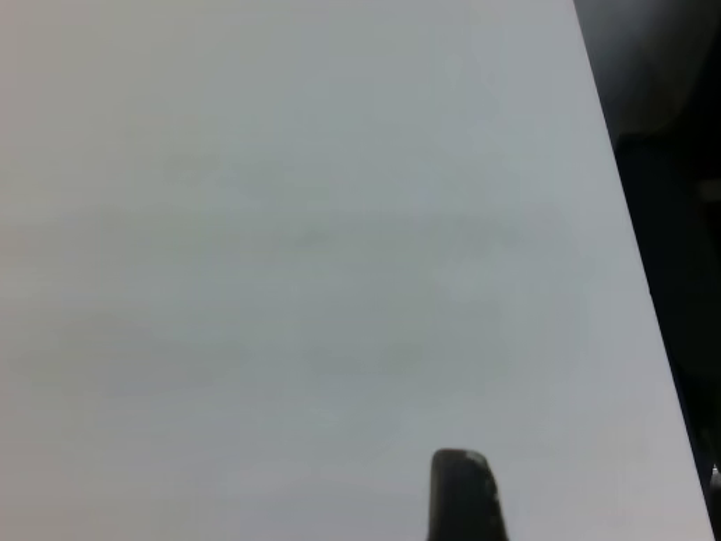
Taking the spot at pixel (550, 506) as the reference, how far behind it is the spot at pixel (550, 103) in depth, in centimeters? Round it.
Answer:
15 cm
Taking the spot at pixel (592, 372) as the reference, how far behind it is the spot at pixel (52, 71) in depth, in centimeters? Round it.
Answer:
9 cm
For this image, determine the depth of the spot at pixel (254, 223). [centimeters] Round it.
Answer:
55 cm
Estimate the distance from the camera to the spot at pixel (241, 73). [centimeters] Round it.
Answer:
62 cm
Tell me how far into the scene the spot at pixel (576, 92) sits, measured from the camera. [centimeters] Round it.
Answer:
63 cm
